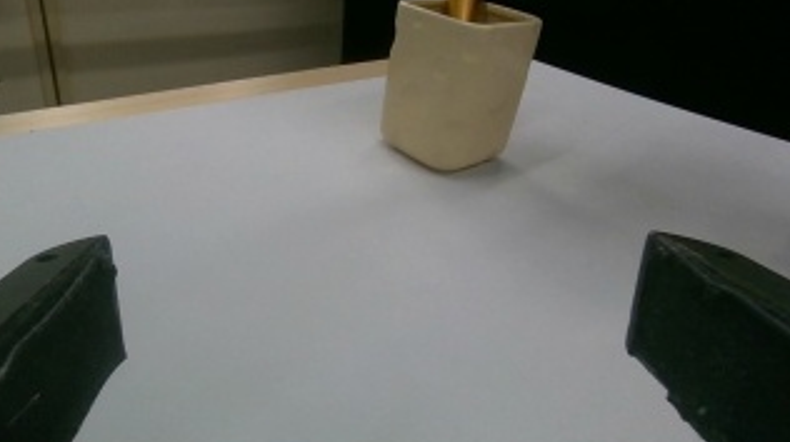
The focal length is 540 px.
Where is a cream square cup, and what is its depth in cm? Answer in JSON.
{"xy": [461, 61], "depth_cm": 35.4}
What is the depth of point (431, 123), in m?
0.383
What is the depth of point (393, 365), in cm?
23.8
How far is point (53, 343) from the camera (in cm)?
7.1
